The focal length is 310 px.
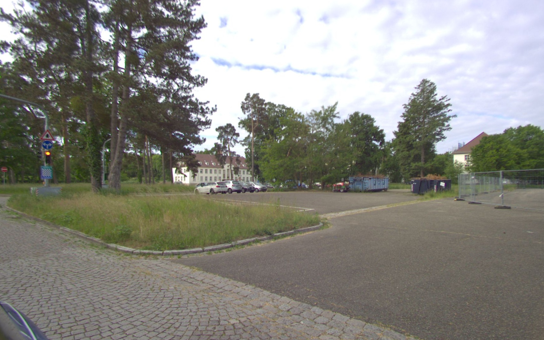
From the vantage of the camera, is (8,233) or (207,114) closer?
(8,233)

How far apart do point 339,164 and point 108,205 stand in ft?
100

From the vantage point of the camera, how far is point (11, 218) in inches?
542

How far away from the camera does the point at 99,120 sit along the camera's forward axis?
28.0 metres

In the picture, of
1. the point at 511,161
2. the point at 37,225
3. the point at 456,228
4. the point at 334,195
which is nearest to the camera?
the point at 456,228

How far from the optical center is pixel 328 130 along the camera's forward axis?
1434 inches

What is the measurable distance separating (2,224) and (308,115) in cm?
3169

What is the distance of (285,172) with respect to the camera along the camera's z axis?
121 feet

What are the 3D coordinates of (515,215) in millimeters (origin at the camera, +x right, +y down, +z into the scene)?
(10315, 1875, 12999)

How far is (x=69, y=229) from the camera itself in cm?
968

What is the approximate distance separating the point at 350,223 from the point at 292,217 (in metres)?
2.16

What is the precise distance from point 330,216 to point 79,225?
372 inches

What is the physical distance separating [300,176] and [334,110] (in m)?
8.79

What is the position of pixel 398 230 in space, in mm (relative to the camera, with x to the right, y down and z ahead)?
(3806, 1760, 9249)

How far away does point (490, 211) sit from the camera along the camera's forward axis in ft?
47.8

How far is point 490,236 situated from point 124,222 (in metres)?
9.81

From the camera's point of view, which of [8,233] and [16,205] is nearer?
[8,233]

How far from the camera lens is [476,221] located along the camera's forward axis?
11.2 meters

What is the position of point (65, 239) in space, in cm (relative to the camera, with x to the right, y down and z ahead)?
(-562, 184, 833)

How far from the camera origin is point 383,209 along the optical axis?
16526mm

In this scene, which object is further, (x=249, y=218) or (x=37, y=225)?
(x=37, y=225)

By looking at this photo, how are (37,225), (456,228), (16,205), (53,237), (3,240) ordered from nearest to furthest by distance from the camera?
(3,240)
(53,237)
(456,228)
(37,225)
(16,205)

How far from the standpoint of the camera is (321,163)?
118ft
